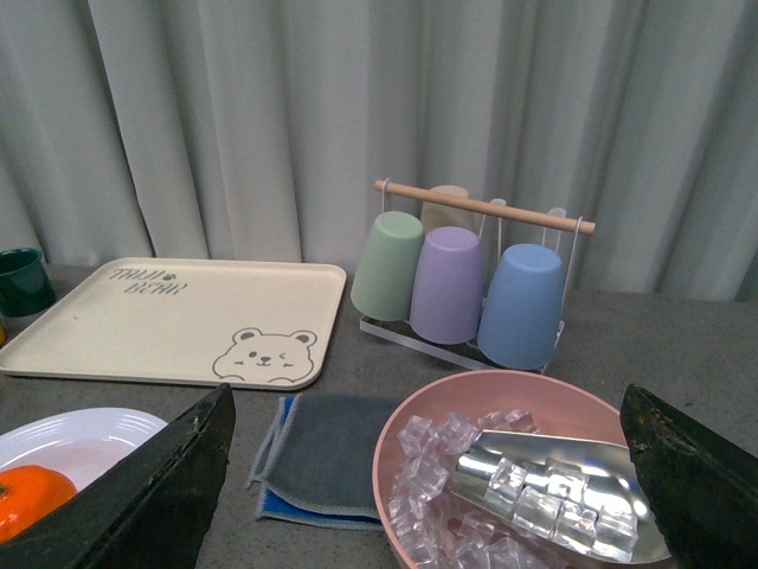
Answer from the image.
> Specify the displacement of the fingertips to the orange at (32, 491), resolved along the gripper's left-right, up-down and forward-back axes.
left: 25.8cm, down: 22.4cm, forward: 14.2cm
> In the gripper frame, what's the up/down move from the current aim to the pink bowl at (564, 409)?
down: 20.3cm
> how much to nudge the hand left or right for the pink bowl
right: 14.0cm
> Give the up/down error between the gripper's forward axis and the plate at (77, 443), measured in the wrist camera view.
down: 26.0cm
